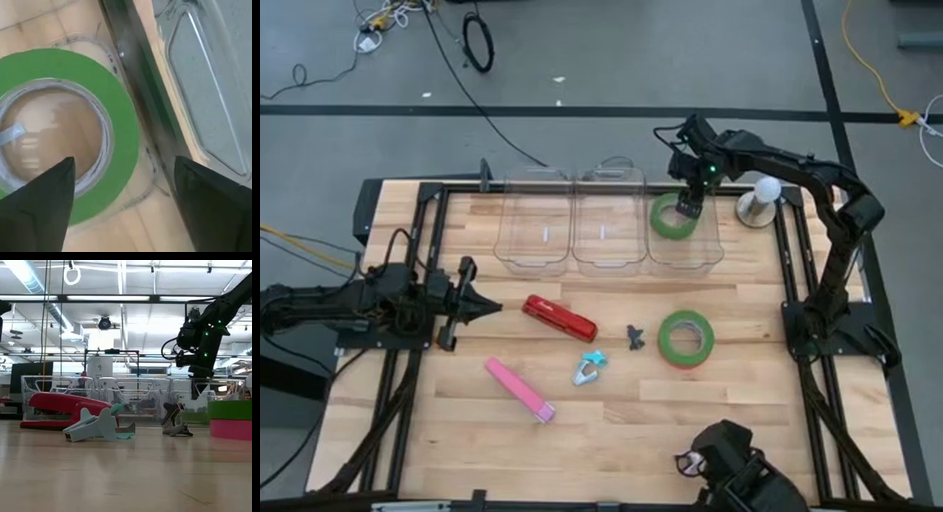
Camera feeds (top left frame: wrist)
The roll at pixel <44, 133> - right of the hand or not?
No
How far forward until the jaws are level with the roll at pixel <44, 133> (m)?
That'd be 0.069 m.
